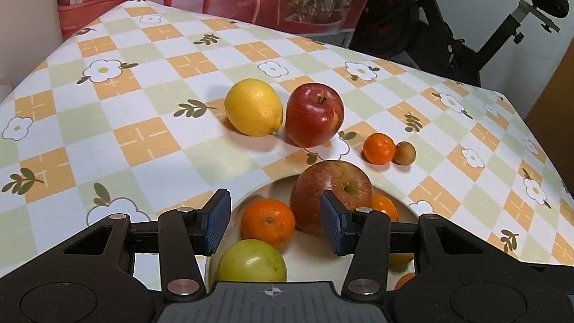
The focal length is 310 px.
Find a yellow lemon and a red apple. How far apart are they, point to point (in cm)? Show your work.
Yellow lemon: pixel (253, 107), depth ≈ 29.8 cm
Red apple: pixel (315, 108), depth ≈ 29.7 cm
Offset in the image plane ≈ 6.0 cm
Depth offset = 29.8 − 29.7 = 0.1 cm
Total distance = √(offset in the image plane² + depth offset²) = √(6.0² + 0.1²) = 6.0 cm
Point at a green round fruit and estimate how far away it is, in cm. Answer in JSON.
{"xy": [251, 260], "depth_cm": 17.8}
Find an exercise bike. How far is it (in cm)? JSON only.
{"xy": [390, 29], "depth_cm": 135.3}
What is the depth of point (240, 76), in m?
0.41
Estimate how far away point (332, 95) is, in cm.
31.5
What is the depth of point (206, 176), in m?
0.28
